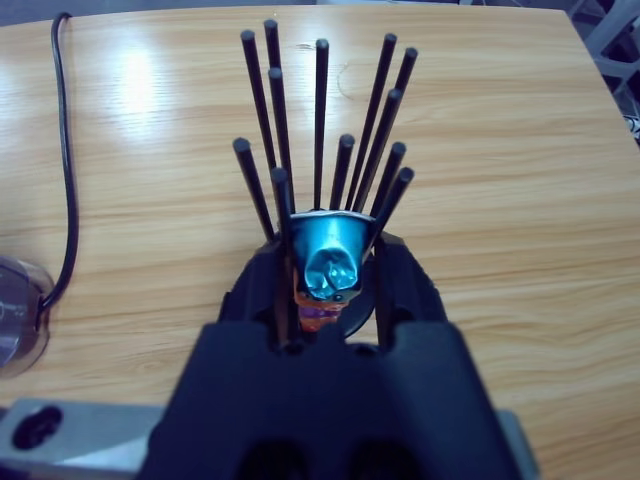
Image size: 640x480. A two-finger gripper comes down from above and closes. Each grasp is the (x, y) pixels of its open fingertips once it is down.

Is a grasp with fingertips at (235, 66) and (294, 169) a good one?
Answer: Yes

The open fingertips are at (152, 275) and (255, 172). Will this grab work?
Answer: No

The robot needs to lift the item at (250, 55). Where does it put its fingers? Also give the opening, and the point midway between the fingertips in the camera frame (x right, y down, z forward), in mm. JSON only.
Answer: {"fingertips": [[229, 116], [293, 114]], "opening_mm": 26, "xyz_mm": [-28, -58, 123]}

